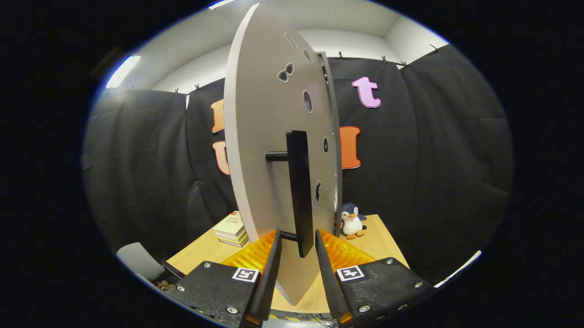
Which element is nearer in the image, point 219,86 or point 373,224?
point 373,224

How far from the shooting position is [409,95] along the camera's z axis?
0.682 m

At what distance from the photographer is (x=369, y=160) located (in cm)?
84.1

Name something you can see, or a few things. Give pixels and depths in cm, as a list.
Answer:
- wooden table (383,241): 52.3 cm
- plush penguin (352,221): 65.3 cm

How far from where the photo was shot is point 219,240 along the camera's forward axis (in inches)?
25.74

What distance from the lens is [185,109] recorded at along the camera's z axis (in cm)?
97.2

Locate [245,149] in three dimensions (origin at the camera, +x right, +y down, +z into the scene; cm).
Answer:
(-4.2, -1.9, 11.8)

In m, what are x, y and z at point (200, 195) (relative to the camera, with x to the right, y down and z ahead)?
(-0.768, 0.233, 1.013)

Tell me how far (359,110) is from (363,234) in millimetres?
813

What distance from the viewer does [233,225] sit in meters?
0.664

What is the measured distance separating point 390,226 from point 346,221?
1.740ft

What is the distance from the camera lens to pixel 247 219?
0.410ft

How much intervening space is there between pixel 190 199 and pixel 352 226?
3.799 ft

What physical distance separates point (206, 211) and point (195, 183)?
0.275 m

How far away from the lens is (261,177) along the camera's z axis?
136 mm

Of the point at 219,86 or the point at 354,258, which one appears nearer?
the point at 354,258

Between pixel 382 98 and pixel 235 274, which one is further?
pixel 382 98

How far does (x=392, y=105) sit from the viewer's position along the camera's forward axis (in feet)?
2.416
